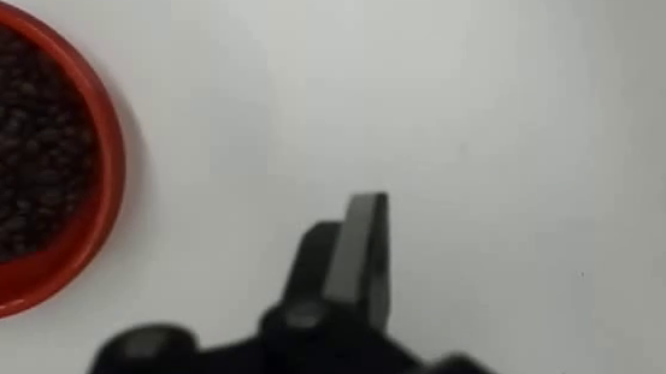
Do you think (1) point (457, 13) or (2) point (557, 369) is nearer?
(1) point (457, 13)

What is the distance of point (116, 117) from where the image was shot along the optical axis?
506 millimetres

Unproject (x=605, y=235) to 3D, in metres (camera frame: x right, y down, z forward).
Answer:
(0.157, 0.028, 0.497)

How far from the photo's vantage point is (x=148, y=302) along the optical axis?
0.54m

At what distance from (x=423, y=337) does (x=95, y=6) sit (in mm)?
260

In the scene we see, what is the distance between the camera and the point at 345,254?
137 millimetres

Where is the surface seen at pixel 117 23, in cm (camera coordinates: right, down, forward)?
(-11.5, -8.9, 49.5)

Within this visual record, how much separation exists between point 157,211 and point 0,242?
89 millimetres

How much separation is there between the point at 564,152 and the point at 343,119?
0.12 meters

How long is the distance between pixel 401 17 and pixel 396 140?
68mm

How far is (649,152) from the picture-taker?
482 mm

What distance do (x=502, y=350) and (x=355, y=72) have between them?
0.607ft

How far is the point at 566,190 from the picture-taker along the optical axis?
1.615ft

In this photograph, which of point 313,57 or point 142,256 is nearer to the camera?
point 313,57

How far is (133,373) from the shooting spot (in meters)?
0.11

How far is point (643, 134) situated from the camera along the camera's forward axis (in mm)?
480

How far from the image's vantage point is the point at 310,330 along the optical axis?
11.5 centimetres

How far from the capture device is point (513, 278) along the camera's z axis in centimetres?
50.8

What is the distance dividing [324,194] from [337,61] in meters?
0.08

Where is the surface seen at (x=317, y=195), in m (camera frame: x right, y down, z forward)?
(-0.008, 0.004, 0.507)
